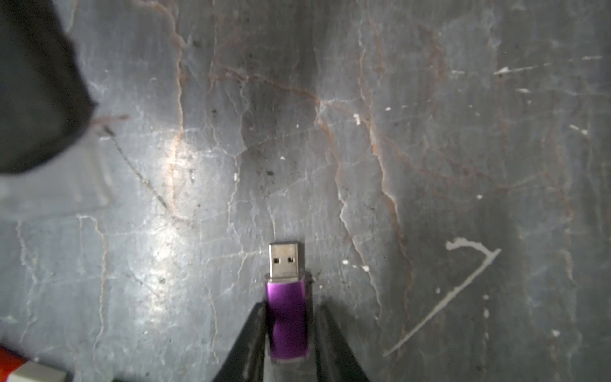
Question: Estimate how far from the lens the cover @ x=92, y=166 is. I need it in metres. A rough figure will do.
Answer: It's roughly 0.09 m from the lens.

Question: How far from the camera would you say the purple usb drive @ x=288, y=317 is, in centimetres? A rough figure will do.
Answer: Roughly 9 cm from the viewpoint.

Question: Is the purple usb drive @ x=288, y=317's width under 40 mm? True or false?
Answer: true

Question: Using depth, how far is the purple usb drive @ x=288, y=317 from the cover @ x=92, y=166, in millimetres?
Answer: Somewhere around 104 mm.

